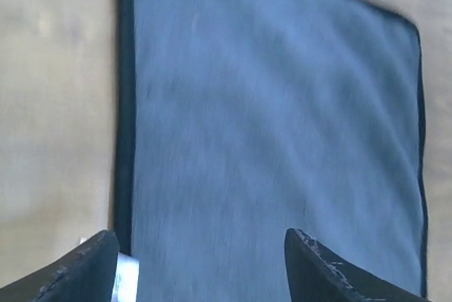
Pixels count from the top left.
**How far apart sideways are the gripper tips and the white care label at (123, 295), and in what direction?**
left by 39 mm

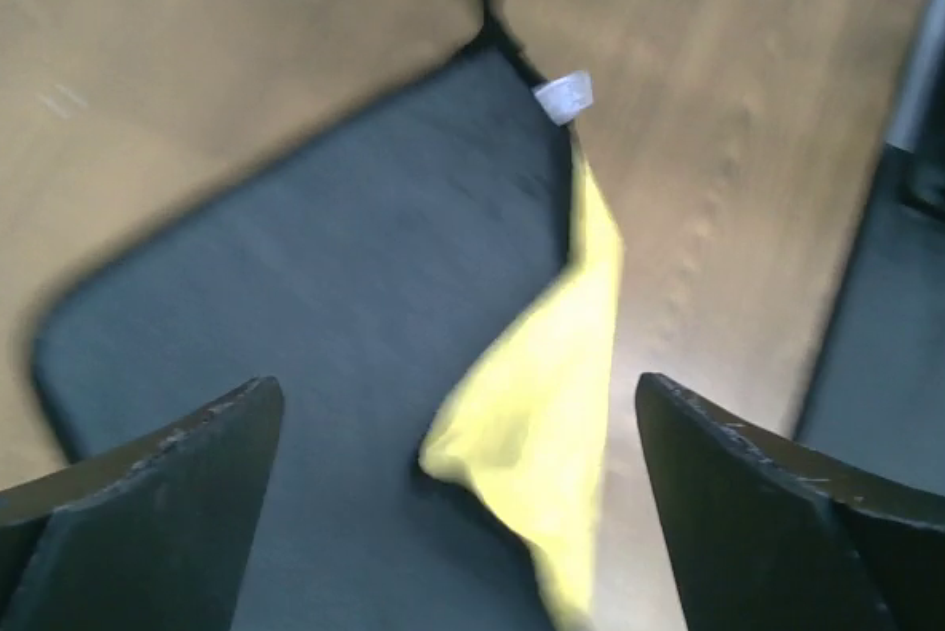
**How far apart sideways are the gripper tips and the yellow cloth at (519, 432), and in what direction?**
right by 28 mm

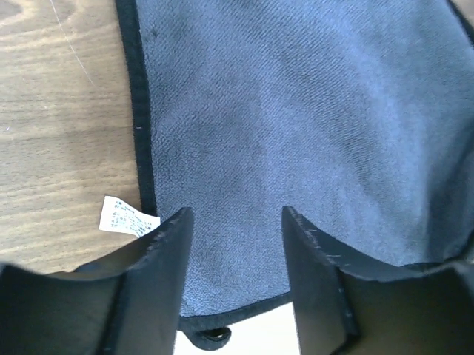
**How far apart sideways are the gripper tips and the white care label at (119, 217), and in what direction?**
left by 68 mm

